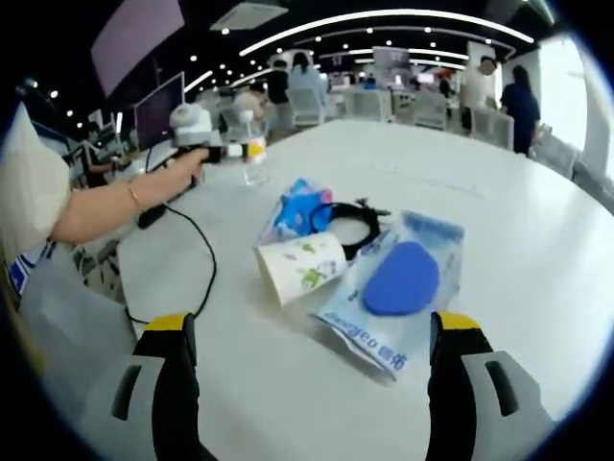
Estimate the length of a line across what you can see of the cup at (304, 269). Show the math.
Actual size ≈ 5.5 cm
Edge pixels: (290, 240), (314, 289)
Size in pixels = sqrt((314 - 290)^2 + (289 - 240)^2) = 55 px
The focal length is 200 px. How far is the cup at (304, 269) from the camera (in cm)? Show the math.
Depth = focal length * actual size / size in pixels = 200 * 5.5 / 55 = 20.0 cm
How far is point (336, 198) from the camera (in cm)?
37.1
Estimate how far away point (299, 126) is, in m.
2.391
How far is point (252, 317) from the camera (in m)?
0.205
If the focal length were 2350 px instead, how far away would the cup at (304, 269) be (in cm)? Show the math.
Depth = focal length * actual size / size in pixels = 2350 * 5.5 / 55 = 235.0 cm
